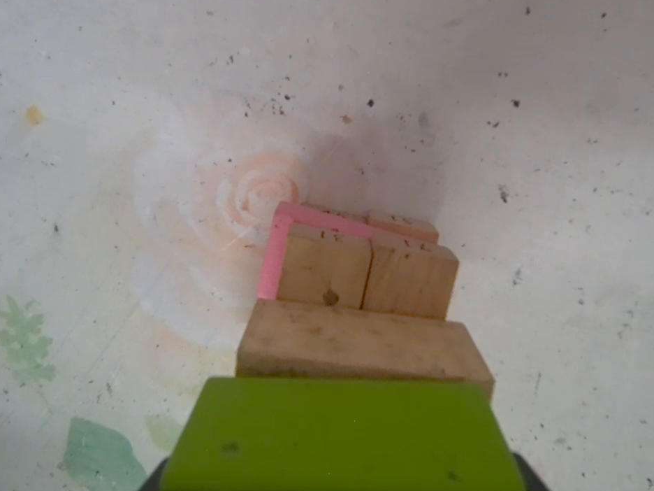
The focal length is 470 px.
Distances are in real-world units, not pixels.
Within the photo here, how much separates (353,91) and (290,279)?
69mm

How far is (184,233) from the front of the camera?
0.18 metres

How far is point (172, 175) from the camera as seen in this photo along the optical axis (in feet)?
0.57

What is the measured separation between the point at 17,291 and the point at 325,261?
0.429 ft

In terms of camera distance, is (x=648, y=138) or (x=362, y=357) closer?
(x=362, y=357)

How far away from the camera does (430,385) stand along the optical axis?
0.331ft

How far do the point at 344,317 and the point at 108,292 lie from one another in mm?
105

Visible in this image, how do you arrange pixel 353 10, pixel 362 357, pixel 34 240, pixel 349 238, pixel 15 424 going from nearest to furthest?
pixel 362 357 → pixel 349 238 → pixel 353 10 → pixel 34 240 → pixel 15 424

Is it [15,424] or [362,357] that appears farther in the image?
[15,424]

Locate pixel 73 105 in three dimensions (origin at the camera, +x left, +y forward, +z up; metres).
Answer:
(0.090, 0.168, 0.047)

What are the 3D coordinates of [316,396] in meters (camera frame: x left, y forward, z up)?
(0.002, 0.097, -0.028)

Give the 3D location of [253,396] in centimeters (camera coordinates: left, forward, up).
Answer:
(1.4, 9.7, -2.8)

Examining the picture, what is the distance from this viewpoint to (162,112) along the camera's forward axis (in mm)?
167

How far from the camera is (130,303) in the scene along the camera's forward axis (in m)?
0.19

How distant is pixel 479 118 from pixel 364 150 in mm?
42

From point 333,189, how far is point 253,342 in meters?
0.07

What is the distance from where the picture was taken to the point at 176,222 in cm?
17.8

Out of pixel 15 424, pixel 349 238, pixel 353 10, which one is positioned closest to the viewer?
pixel 349 238

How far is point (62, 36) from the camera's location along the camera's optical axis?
162mm

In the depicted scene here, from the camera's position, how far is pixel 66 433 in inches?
7.98

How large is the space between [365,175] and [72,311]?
12.4cm

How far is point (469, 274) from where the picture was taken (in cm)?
18.0

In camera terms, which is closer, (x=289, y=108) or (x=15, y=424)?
(x=289, y=108)
